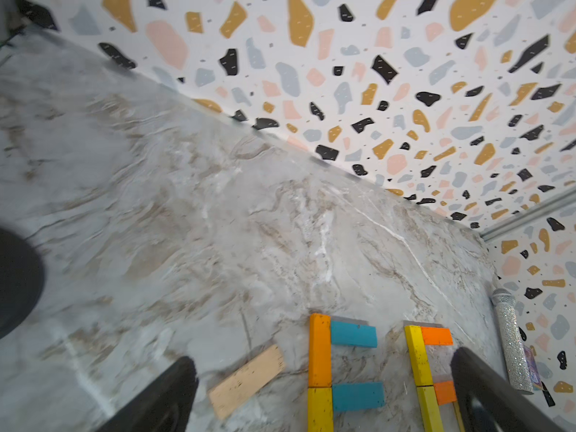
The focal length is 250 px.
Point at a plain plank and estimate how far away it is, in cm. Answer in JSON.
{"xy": [232, 392], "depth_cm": 27.0}
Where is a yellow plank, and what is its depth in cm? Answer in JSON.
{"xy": [414, 336], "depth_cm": 44.5}
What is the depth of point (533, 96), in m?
0.474
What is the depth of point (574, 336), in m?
0.638
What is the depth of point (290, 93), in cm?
45.5
